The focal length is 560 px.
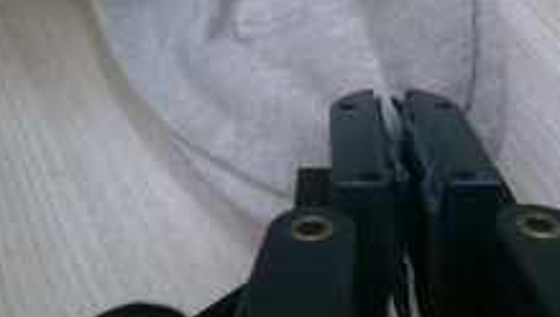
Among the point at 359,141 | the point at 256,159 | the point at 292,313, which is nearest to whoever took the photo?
the point at 292,313

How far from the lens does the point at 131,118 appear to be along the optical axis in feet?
0.448

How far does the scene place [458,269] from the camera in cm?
6.9

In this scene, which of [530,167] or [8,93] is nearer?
[530,167]

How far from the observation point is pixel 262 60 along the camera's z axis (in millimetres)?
113

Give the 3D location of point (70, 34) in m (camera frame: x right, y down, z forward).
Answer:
(-0.054, -0.033, 0.149)

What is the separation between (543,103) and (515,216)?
0.064 m

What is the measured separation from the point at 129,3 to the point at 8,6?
0.037 m

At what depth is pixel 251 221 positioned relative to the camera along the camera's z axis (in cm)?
11.4

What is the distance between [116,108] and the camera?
0.455ft

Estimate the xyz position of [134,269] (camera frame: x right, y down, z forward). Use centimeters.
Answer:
(-3.0, 2.3, 12.4)

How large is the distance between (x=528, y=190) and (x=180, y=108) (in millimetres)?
75

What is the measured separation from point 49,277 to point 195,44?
0.193 ft

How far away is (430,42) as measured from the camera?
0.096 m

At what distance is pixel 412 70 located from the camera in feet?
0.320

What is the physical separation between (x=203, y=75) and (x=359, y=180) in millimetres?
58

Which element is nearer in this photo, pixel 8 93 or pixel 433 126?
pixel 433 126

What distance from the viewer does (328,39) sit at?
106 mm

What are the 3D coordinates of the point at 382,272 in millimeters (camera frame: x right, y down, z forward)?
(13, 14, 70)

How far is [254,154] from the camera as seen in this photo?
0.354 ft

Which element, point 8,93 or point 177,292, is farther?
point 8,93

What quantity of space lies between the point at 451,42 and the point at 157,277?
77 millimetres

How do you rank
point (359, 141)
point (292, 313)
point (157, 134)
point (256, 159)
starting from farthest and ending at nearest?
point (157, 134) > point (256, 159) > point (359, 141) > point (292, 313)
